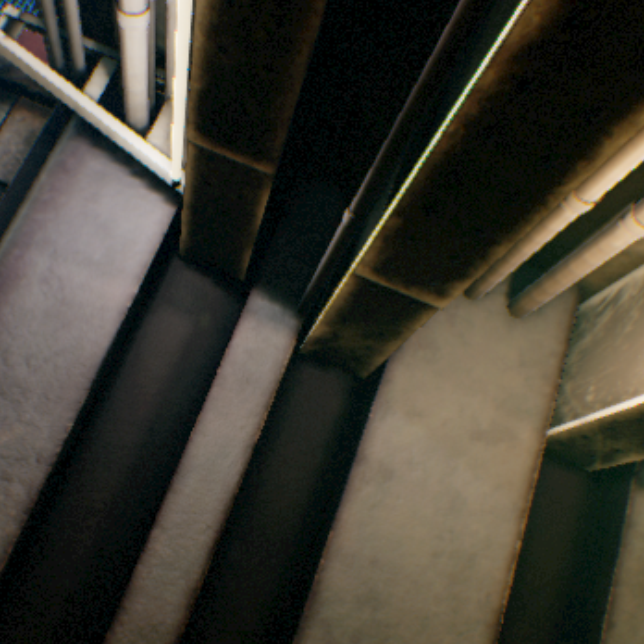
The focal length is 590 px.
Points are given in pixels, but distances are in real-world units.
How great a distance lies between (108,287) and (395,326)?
2.42 meters

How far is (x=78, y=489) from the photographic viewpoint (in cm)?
458

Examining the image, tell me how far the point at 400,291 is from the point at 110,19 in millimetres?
3589

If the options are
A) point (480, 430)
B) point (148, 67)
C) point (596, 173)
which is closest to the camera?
point (596, 173)

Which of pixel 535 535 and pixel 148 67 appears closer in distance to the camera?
pixel 148 67

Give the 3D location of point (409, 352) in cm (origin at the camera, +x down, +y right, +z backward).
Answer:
(32, 74, -554)

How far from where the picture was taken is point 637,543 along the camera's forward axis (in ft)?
17.5

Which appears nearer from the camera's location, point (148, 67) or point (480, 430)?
point (148, 67)

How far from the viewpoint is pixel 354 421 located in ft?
18.1

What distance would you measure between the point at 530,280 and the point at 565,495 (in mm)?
2038

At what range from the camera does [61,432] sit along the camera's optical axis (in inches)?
173

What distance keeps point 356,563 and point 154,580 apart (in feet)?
5.32

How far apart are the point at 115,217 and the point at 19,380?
1.71 metres

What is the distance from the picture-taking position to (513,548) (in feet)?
16.6

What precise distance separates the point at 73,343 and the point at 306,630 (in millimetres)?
2993

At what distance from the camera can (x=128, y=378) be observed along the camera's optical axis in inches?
201

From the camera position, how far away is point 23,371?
4.51 m

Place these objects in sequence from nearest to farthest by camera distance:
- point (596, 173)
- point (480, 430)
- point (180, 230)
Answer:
point (596, 173)
point (480, 430)
point (180, 230)

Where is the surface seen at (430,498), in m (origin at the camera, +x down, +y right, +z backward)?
(1.51, 0.89, -5.03)

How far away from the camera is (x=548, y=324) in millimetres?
6036

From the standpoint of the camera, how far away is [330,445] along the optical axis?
17.6ft

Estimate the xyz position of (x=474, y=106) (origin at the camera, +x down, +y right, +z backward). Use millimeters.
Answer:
(-893, 621, -2910)
